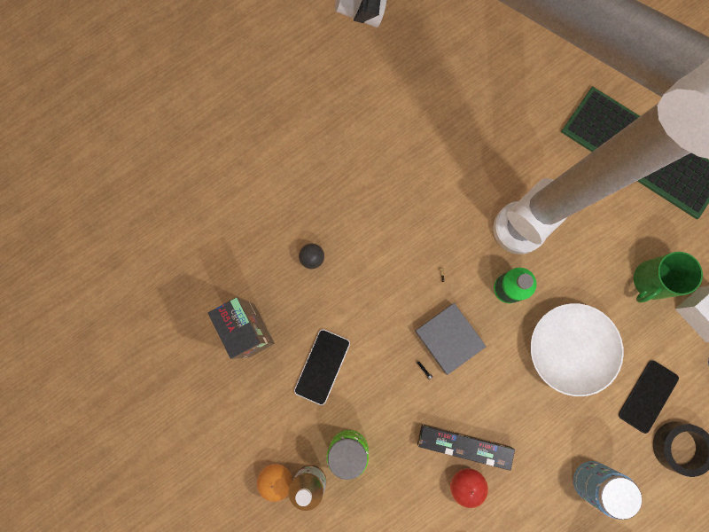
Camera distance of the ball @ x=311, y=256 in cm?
Measured from the camera, the ball @ x=311, y=256 is 126 cm away.
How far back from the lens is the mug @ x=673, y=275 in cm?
The mug @ x=673, y=275 is at a depth of 128 cm.
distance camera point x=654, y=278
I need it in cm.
The camera sees point x=654, y=278 at a depth of 120 cm.
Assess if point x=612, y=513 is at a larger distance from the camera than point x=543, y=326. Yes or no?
No
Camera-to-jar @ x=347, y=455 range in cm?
The jar @ x=347, y=455 has a depth from the camera of 114 cm.
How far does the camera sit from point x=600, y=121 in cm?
From the lens, point x=600, y=121 is about 133 cm away.
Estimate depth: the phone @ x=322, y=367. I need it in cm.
The camera depth at the phone @ x=322, y=367 is 127 cm.
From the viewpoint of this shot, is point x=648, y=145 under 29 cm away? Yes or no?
No
